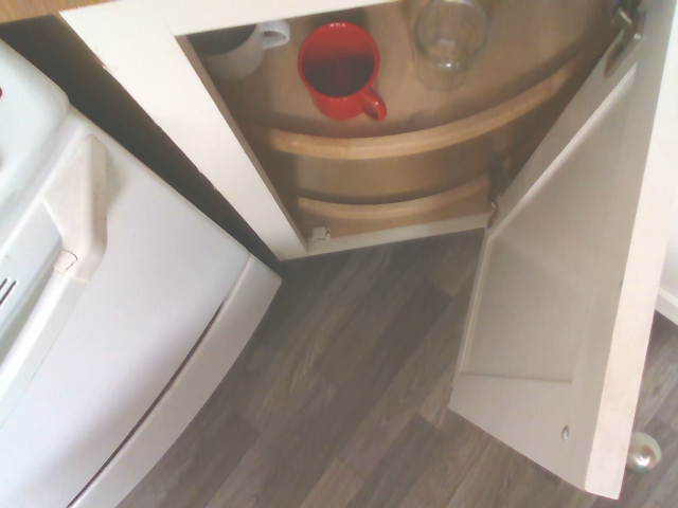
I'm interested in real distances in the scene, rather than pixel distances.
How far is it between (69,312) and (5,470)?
0.196m

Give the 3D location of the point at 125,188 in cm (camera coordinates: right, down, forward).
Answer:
(-17.7, -5.0, 53.2)

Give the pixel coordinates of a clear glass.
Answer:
(450,32)

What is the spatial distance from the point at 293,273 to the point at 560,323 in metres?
0.737

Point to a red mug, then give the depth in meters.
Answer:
[339, 69], 0.757 meters

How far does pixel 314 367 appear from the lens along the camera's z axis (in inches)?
45.17

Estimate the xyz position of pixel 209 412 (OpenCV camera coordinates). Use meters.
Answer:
(-0.233, 0.291, 1.146)

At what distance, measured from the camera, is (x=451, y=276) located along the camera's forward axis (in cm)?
116.1

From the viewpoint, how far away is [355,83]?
0.762 metres

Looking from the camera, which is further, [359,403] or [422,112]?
[359,403]

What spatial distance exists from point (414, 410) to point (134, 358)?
0.570m

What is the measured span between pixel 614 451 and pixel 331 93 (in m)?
0.546

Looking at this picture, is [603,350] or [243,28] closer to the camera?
[603,350]

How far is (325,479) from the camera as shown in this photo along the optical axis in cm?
111.6

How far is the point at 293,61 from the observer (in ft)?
2.523

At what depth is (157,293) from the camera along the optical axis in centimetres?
68.2

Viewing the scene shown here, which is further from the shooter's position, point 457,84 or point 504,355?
point 457,84

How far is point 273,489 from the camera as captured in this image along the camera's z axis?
3.664 feet

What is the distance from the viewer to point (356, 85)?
0.761 meters
